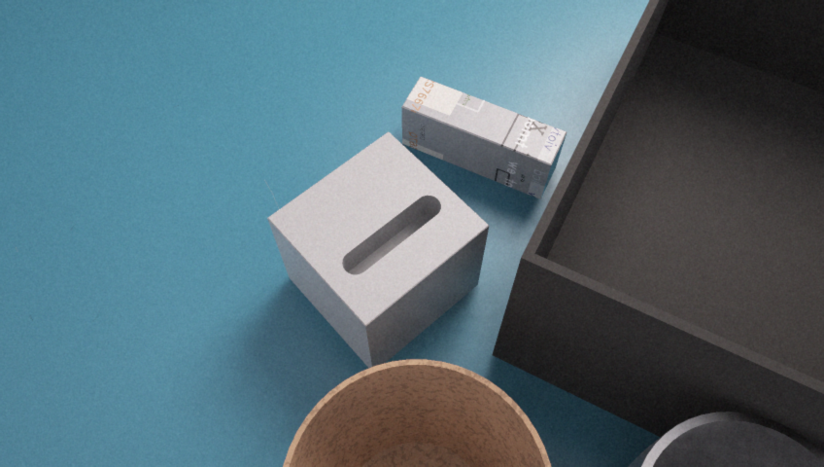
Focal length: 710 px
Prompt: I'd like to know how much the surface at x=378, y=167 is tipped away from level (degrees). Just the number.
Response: 0

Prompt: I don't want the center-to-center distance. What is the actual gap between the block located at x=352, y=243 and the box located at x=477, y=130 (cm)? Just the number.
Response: 4.3

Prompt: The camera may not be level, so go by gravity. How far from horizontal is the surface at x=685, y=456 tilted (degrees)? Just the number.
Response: 84

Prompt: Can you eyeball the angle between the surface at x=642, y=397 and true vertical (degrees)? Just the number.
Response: 0

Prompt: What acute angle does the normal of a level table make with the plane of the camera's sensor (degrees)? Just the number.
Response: 62

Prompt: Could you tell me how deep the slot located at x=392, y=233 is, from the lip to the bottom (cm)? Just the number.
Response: 2.0

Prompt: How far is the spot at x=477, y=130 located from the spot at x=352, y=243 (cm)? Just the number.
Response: 12.5

